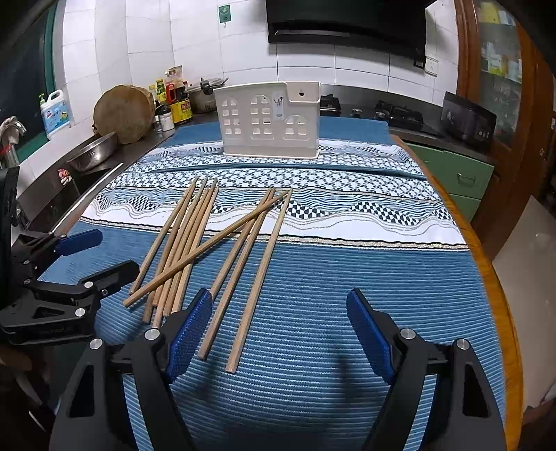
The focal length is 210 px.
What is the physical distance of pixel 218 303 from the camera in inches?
7.04

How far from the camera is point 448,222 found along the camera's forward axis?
0.23 metres

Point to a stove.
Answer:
(399,112)

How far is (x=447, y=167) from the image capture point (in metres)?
0.69

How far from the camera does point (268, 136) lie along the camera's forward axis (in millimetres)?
356

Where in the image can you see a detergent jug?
[55,112]

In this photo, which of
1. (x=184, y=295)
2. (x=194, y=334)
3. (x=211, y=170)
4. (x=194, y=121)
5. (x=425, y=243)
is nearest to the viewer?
(x=194, y=334)

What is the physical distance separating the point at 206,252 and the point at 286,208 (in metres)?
0.11

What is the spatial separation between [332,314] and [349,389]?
65 millimetres

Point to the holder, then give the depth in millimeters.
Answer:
(269,119), 333 millimeters

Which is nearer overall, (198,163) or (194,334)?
(194,334)

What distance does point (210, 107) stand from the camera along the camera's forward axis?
0.96 metres

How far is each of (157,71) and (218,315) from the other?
132.9cm

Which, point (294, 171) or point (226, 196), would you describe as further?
point (294, 171)

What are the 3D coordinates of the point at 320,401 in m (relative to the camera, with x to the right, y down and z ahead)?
(0.030, 0.115, 0.114)

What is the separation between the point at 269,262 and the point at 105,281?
15.0cm

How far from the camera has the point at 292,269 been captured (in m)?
0.20

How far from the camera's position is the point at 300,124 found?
0.33 m

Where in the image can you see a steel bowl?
(94, 153)

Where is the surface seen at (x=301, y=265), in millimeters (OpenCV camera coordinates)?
(24, 29, 205)

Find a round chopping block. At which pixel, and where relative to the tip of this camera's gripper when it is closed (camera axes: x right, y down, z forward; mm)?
[123,112], offset (-687, -591, 523)

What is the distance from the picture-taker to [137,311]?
0.560ft

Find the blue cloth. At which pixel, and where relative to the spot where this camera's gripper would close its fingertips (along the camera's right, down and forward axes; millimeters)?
[382,278], offset (100, 4, 57)
